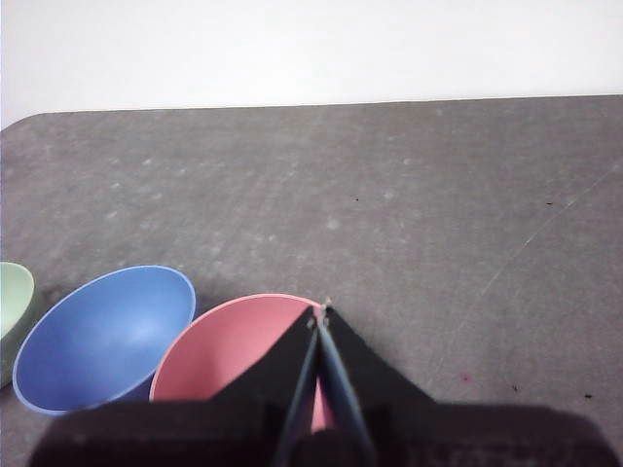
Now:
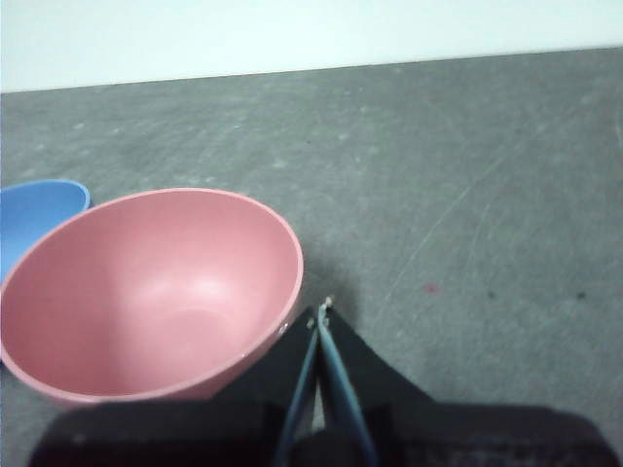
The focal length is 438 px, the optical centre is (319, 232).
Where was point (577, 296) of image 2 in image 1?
[585, 395]
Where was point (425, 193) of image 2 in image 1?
[463, 271]
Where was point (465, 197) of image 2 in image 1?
[498, 278]
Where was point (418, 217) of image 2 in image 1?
[455, 298]
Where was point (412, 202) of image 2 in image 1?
[451, 281]
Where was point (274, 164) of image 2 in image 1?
[327, 225]
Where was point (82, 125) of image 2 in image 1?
[150, 162]
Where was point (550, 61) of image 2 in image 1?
[587, 111]
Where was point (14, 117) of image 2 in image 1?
[85, 144]
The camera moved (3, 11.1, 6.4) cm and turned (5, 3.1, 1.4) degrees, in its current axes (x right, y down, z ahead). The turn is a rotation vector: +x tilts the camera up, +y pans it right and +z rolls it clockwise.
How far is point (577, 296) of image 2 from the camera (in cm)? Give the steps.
Match in image 1: (585, 395)
Lens distortion: small
Without the rotation = (585, 395) rotated by (-5, -3.1, -1.4) degrees = (567, 428)
Disparity in y = 428 - 296 = 132 px
Pixels from centre = 428 - 232 = 196 px
Depth = (focal length × move down - pixels from centre × move ahead) / disparity = (438 × 11.1 - 196 × 6.4) / 132 = (4861.8 - 1254.4) / 132 = 3607.4 / 132 = 27.3 cm
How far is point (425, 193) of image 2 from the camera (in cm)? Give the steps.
Match in image 1: (463, 271)
Lens distortion: small
Without the rotation = (463, 271) rotated by (-5, -3.1, -1.4) degrees = (440, 306)
Disparity in y = 306 - 193 = 113 px
Pixels from centre = 306 - 232 = 74 px
Depth = (focal length × move down - pixels from centre × move ahead) / disparity = (438 × 11.1 - 74 × 6.4) / 113 = (4861.8 - 473.6) / 113 = 4388.2 / 113 = 38.8 cm
